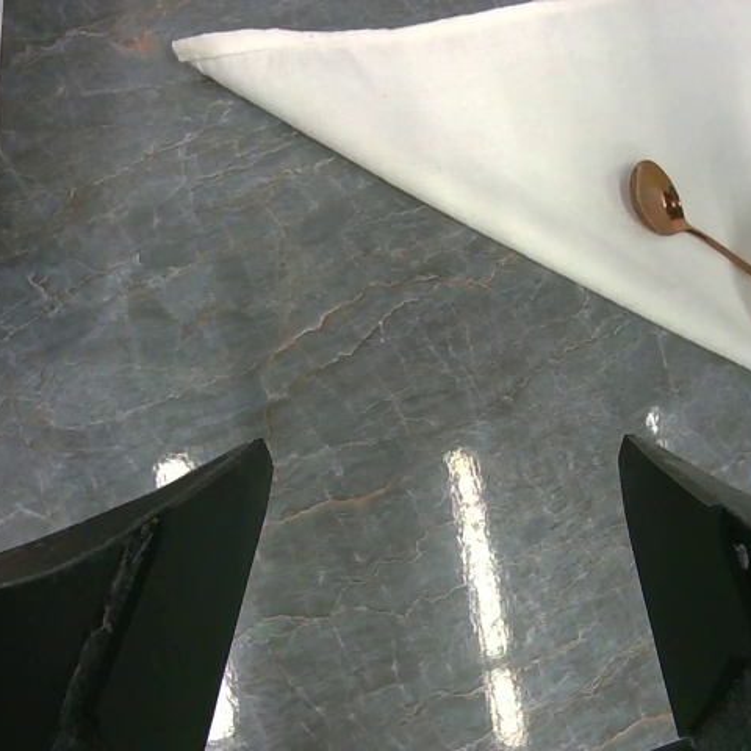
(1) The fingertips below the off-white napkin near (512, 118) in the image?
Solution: yes
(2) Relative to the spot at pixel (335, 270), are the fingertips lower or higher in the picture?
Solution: lower
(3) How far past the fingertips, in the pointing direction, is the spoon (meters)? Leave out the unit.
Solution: 0.242
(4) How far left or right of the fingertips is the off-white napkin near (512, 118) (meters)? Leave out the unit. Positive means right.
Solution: +0.040
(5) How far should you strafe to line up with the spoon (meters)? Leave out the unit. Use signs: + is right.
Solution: +0.127
